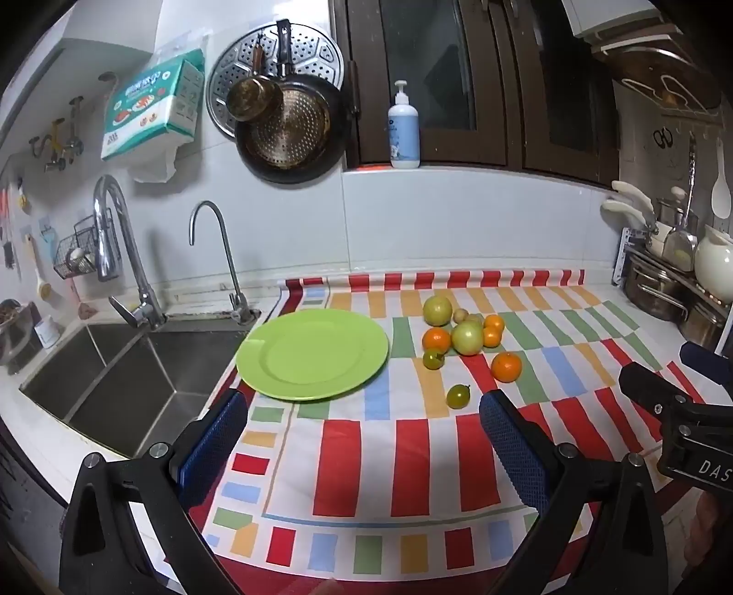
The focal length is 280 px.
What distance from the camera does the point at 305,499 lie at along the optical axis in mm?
214

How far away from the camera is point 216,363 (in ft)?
1.850

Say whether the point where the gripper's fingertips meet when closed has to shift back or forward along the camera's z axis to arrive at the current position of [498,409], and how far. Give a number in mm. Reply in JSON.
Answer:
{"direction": "back", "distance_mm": 39}

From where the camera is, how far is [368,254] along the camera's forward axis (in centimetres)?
57.4

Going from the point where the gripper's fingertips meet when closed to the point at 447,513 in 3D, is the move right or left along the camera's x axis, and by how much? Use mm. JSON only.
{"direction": "right", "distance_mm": 73}

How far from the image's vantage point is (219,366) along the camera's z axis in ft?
1.857

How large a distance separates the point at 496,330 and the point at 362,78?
56.0 centimetres

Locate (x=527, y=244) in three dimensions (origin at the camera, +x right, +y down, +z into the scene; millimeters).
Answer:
(368, -150, 541)

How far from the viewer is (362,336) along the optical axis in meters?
0.424

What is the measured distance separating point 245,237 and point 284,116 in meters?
0.274

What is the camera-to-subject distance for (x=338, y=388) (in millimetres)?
320

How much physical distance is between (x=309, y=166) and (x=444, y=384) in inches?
16.86

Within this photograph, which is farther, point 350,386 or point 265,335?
point 265,335

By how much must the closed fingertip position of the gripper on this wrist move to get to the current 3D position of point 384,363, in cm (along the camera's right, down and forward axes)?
(2.9, 3.7, 25.2)

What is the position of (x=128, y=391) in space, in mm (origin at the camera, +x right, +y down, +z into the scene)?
(-540, 185, 459)

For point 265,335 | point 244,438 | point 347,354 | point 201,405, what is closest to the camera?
point 244,438

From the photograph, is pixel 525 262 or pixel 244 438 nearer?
pixel 244 438

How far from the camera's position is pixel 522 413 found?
275 millimetres

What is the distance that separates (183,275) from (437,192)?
24.67 inches

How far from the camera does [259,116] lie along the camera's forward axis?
1.248ft

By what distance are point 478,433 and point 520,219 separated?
1.537ft

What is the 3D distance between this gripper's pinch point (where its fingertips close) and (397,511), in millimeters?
159

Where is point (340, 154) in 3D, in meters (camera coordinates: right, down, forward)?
(-0.042, -0.292, 0.467)

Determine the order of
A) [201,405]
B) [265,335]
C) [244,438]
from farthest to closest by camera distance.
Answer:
[201,405] → [265,335] → [244,438]

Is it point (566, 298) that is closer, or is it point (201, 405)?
point (566, 298)

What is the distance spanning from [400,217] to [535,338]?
0.339 meters

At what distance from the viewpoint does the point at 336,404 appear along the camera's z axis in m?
0.319
